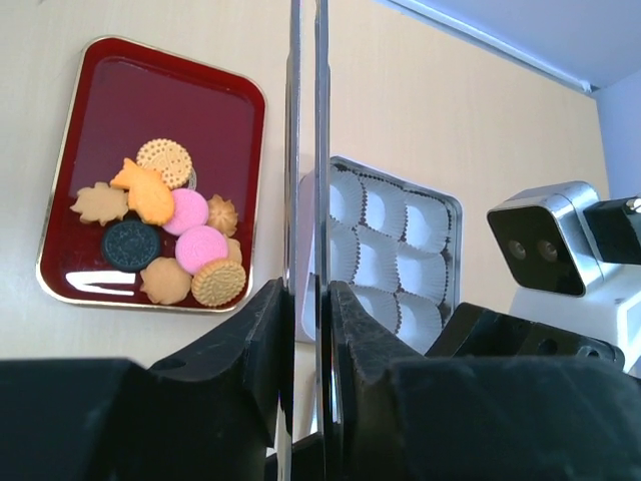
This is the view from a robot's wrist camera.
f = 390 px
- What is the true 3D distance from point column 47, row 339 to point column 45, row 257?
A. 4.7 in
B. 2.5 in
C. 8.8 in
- B
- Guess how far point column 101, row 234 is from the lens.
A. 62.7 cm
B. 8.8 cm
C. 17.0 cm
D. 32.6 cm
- D
